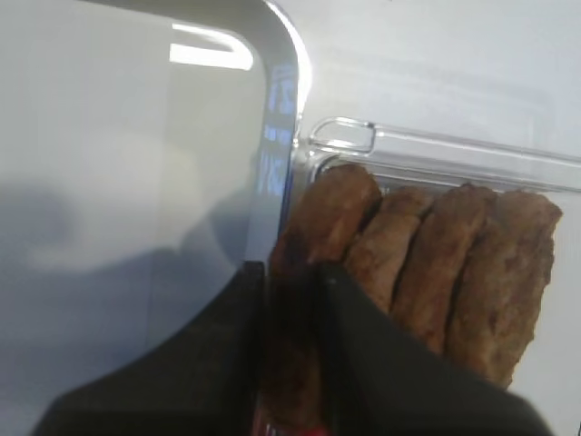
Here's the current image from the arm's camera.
**Question:** Estimate depth: the surface at 97,118.
**Answer:** 0.17 metres or so.

**Question:** So how far is the surface at 472,233 from the surface at 2,307?
**Answer:** Just about 0.17 metres.

**Question:** Where along the depth axis is the surface at 2,307, counting from the camera?
**Answer:** Somewhere near 0.17 metres.

**Question:** I want the one farther from the camera, the surface at 536,173 or the surface at 510,203.
**Answer:** The surface at 536,173 is the farther one.

**Question:** Guess how far the surface at 472,233 is from the lens.
**Answer:** It's roughly 0.14 metres from the lens.

